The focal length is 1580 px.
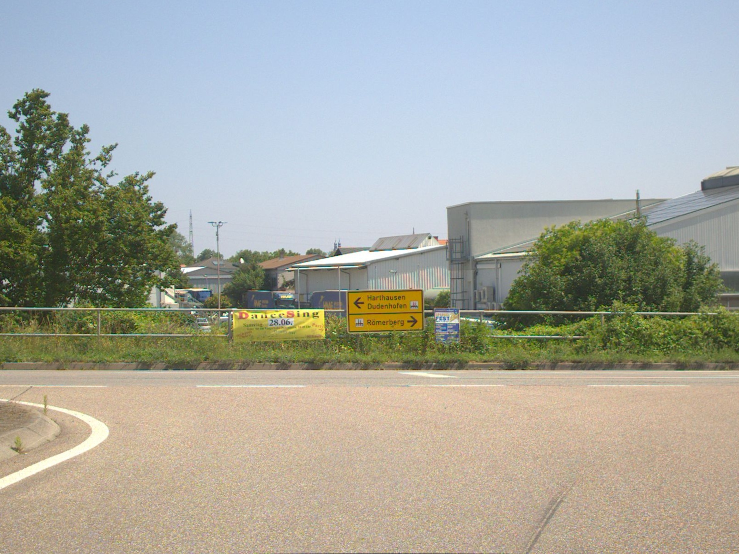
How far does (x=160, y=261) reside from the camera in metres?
39.6

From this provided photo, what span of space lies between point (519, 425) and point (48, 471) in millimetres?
5605

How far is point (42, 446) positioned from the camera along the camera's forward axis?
535 inches

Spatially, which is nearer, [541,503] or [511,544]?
[511,544]

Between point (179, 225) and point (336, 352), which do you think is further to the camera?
point (179, 225)

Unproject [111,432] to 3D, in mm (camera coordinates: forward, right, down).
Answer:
(15172, -2475, 1481)

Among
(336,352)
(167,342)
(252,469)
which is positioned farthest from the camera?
(167,342)

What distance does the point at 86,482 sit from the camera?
11.4m

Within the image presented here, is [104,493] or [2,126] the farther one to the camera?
[2,126]

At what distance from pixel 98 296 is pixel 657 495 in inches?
1221

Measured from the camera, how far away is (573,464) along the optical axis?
40.4 ft

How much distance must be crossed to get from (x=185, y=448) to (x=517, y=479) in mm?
3567

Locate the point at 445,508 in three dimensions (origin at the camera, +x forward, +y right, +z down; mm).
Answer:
(10072, 481, 1460)

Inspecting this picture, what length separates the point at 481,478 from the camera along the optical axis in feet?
37.8

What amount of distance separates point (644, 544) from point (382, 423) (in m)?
7.86

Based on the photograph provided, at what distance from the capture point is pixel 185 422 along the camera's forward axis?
16.4 metres

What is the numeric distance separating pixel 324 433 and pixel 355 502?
4999mm

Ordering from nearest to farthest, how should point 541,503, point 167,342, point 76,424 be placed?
point 541,503
point 76,424
point 167,342

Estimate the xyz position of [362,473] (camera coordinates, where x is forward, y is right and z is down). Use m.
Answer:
(11.84, -0.05, 1.46)

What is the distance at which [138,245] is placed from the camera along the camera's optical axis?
128 feet

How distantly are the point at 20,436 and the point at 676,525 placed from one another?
20.5 ft

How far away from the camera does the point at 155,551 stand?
8.51 m

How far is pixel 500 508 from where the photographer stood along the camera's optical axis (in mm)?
9999
